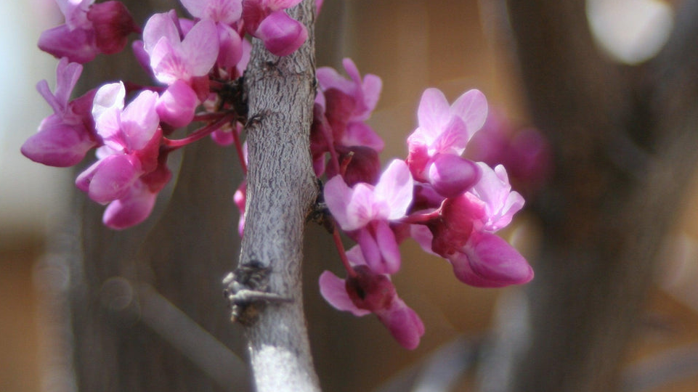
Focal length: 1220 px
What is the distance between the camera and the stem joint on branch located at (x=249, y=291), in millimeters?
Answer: 97 mm.
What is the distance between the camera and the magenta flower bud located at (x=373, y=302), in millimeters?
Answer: 115 mm.
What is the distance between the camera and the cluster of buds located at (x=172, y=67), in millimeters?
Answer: 115 mm.
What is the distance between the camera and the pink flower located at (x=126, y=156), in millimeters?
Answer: 119 mm.
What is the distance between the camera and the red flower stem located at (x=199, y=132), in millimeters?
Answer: 119 mm.
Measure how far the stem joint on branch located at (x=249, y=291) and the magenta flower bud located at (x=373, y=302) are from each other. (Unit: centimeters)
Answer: 2.2 cm.
